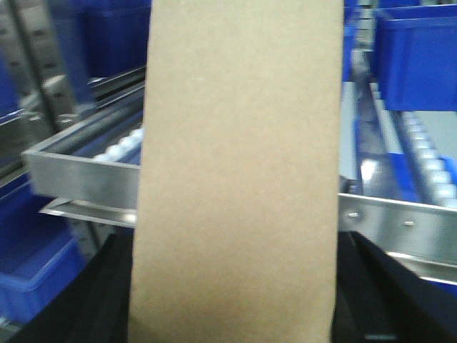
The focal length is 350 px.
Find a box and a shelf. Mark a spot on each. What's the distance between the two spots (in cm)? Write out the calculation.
Box: pixel (235, 164), depth: about 8.5 cm
Shelf: pixel (400, 221), depth: about 39.1 cm
Difference across the image: about 19.9 cm
Depth difference = 39.1 - 8.5 = 30.6 cm
Straight-line distance = sqrt(difference across the image^2 + depth difference^2) = sqrt(19.9^2 + 30.6^2) = 36.5 cm
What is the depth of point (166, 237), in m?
0.087
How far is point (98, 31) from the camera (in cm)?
84.6
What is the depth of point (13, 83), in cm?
55.3
